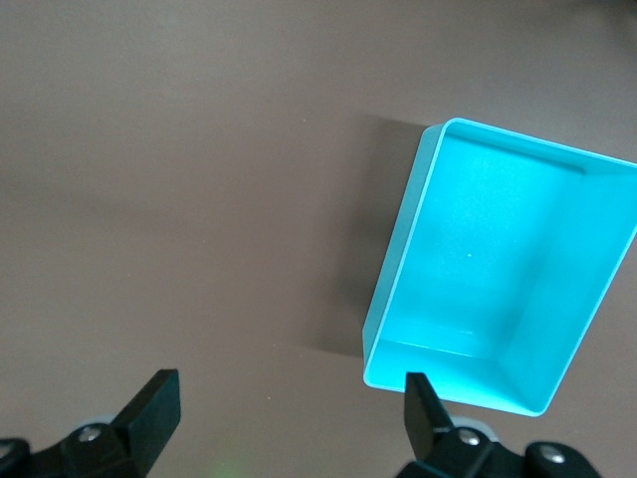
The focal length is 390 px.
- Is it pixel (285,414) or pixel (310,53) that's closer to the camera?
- pixel (310,53)
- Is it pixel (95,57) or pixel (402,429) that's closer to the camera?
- pixel (95,57)
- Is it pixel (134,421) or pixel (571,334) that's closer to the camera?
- pixel (134,421)
